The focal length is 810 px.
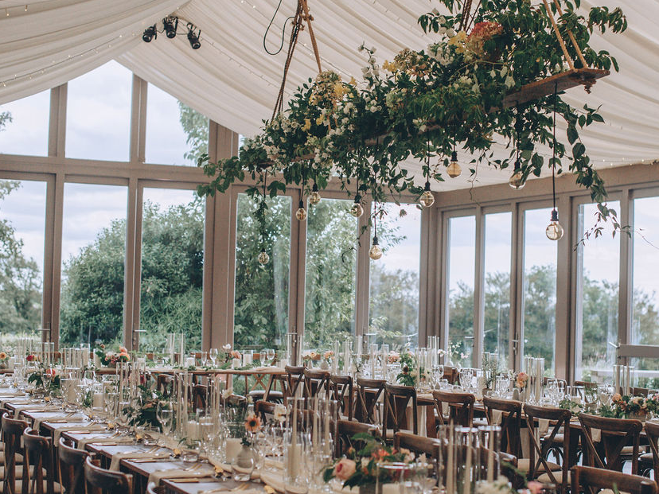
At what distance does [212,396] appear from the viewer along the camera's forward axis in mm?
4445

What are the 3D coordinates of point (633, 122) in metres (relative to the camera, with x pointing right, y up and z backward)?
(3.03, 1.23, -8.09)

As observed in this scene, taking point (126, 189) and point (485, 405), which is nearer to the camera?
point (485, 405)

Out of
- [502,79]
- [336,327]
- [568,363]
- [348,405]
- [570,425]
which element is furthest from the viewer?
[336,327]

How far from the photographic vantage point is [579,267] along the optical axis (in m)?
10.5

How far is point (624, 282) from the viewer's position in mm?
9802

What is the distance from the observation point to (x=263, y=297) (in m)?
12.4

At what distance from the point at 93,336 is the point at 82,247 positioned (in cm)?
130

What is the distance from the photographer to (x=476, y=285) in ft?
39.8

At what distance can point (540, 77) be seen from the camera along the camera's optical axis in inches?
153

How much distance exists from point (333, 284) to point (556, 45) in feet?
29.5

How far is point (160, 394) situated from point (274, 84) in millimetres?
6151

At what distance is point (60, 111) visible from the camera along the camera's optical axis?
11.8 meters

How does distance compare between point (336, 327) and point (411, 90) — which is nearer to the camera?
point (411, 90)

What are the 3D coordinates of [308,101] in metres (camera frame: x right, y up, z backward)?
(-0.14, 0.95, -5.30)

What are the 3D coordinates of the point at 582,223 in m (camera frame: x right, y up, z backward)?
(3.30, 0.31, -10.61)

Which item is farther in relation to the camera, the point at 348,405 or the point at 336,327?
the point at 336,327

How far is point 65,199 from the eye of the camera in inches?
465

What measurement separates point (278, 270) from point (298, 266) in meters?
0.31

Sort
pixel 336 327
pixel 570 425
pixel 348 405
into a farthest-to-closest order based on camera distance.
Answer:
pixel 336 327 > pixel 348 405 > pixel 570 425

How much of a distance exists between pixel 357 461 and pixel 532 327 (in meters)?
8.19

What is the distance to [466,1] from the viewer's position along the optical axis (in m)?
4.41

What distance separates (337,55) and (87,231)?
4.90 m
